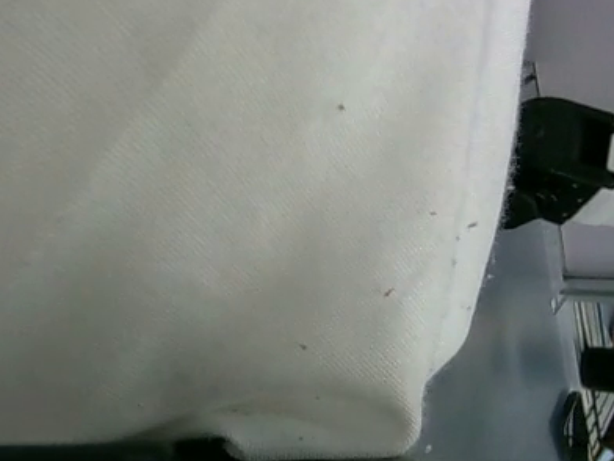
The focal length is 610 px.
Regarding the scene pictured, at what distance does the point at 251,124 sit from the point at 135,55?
0.019 m

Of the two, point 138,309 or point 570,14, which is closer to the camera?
point 138,309

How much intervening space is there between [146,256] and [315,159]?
2.9 cm

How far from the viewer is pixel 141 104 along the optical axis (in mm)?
87

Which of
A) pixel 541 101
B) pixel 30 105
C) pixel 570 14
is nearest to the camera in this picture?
pixel 30 105

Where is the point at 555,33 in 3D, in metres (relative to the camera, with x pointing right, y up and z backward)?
(0.286, 0.227, -0.748)

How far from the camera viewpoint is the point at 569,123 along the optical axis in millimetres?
466

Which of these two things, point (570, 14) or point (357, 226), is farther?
point (570, 14)

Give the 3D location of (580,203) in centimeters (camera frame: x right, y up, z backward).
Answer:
(19.7, 1.9, -46.2)

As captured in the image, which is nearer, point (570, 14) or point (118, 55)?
point (118, 55)

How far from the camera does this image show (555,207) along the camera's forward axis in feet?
1.536

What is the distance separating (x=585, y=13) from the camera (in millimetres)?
722

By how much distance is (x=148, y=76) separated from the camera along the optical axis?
8.7 cm

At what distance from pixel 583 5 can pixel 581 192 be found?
363 millimetres

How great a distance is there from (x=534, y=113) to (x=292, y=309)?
0.425 meters

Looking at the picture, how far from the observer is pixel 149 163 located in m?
0.088

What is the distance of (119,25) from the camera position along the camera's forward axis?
0.087m

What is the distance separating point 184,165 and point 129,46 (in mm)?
19

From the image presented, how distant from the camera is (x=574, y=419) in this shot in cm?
85.5

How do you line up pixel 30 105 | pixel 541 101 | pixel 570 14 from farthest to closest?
pixel 570 14 > pixel 541 101 > pixel 30 105

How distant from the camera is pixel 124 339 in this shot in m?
0.089

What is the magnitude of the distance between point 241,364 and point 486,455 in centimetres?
65.3

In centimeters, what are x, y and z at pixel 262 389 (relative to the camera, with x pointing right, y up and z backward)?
(-0.7, -2.4, -8.9)
